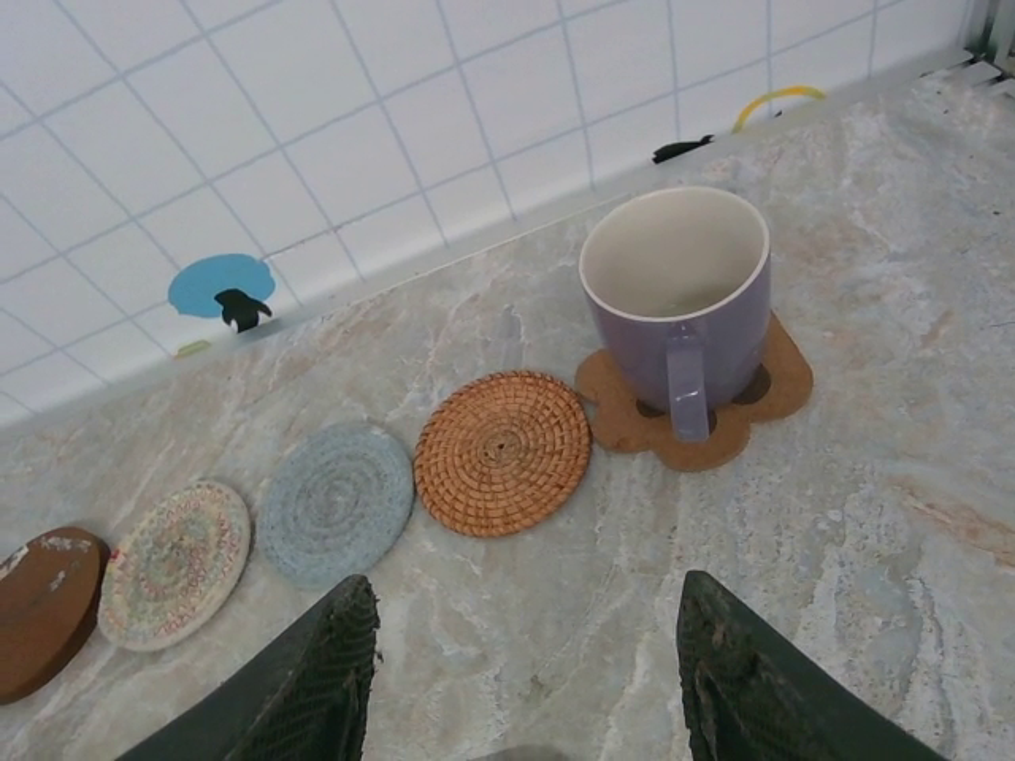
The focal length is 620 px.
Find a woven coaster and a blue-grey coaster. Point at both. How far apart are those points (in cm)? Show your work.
Woven coaster: pixel (501, 452), depth ≈ 35.7 cm
Blue-grey coaster: pixel (335, 501), depth ≈ 37.2 cm
Gap across the image ≈ 10.5 cm
Depth gap = 37.2 − 35.7 = 1.5 cm
Distance = √(gap across the image² + depth gap²) = √(10.5² + 1.5²) = 10.6 cm
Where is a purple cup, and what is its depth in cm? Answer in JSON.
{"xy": [679, 302], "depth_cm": 36.3}
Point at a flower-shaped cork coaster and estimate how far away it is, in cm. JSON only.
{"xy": [746, 405], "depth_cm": 32.4}
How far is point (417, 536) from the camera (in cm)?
34.8
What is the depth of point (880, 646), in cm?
25.0
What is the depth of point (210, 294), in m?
0.518
